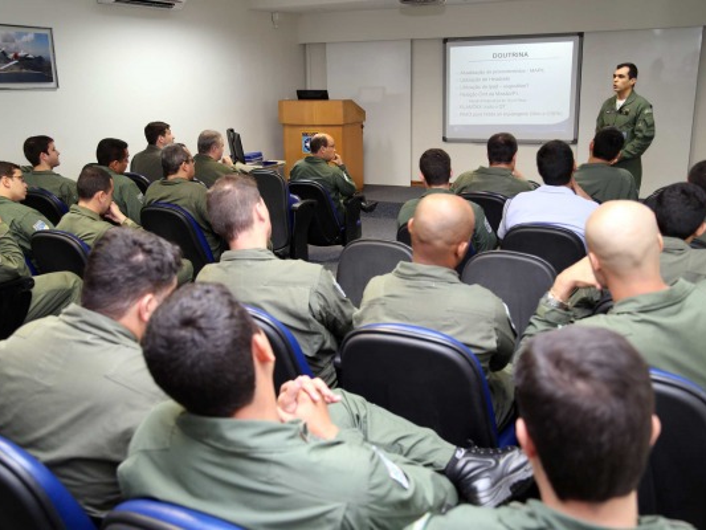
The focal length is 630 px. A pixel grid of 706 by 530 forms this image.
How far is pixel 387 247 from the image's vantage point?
2.99 meters

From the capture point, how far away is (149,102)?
23.5 feet

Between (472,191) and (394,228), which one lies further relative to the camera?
(394,228)

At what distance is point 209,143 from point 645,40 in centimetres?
548

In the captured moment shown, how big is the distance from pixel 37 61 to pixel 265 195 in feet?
9.15

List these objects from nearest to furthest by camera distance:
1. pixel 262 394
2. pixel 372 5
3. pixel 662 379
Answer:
pixel 262 394 → pixel 662 379 → pixel 372 5

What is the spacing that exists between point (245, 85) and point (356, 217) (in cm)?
386

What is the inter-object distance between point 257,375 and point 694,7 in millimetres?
8033

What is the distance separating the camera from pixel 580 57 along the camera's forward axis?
802 cm

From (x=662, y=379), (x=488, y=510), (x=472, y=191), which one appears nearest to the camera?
(x=488, y=510)

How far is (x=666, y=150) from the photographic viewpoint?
7837 mm

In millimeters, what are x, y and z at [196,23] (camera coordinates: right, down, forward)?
(-1937, -2995, 7697)

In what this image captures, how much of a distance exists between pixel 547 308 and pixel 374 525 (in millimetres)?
1092

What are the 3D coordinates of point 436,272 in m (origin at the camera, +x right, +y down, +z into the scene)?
(0.26, 0.02, 1.96)

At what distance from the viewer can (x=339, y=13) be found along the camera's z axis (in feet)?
30.2

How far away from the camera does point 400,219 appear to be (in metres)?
3.79

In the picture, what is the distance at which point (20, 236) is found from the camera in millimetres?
3608

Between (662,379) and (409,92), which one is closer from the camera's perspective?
(662,379)

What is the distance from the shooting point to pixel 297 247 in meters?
5.15

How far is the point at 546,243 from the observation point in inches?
122

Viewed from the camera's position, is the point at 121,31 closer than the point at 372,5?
Yes

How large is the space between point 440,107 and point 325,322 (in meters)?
7.44

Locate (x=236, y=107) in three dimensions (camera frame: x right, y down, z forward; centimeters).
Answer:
(-159, -215, 851)
